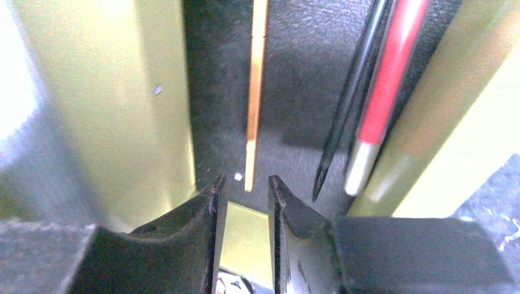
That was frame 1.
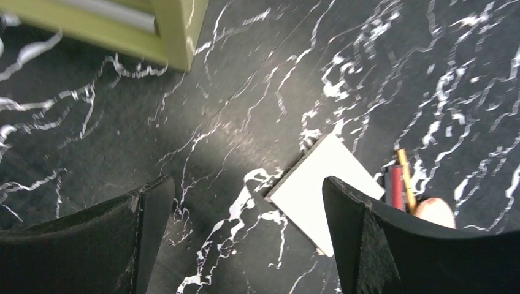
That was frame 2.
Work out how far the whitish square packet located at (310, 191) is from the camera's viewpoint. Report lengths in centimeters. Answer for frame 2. 23.0
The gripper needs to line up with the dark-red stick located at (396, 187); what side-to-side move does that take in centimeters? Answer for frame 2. 13.9 right
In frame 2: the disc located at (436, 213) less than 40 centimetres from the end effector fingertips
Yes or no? Yes.
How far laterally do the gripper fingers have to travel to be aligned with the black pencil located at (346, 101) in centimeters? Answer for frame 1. 5.4 right
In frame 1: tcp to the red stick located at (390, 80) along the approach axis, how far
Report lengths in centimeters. 1.6
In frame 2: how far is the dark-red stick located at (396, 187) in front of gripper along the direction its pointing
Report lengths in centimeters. 5.0
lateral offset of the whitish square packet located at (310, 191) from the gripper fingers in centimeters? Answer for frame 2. 5.2 right
